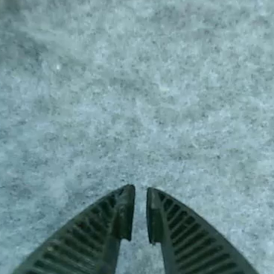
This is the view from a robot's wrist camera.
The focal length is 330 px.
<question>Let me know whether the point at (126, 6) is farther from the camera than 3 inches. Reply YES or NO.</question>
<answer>YES</answer>
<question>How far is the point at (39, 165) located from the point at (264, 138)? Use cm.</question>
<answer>9.2</answer>
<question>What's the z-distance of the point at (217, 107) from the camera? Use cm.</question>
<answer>13.7</answer>
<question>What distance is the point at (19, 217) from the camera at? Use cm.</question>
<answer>13.9</answer>
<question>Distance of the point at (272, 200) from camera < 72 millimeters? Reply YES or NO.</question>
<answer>NO</answer>
